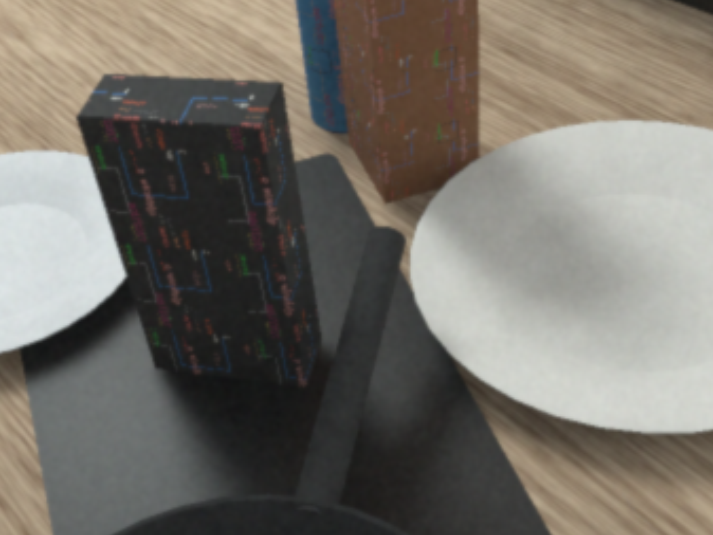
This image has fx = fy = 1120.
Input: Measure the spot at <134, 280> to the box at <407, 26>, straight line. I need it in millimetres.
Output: 222 millimetres
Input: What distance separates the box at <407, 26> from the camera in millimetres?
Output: 674 millimetres
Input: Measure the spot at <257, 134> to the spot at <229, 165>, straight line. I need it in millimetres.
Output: 26 millimetres
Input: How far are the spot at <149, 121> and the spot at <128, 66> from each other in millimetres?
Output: 404 millimetres
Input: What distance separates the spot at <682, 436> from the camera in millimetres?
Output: 594 millimetres
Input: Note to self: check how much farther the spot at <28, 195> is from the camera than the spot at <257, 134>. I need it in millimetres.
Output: 263 millimetres
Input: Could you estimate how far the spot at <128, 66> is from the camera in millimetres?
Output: 912 millimetres
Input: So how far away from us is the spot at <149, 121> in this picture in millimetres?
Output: 529 millimetres
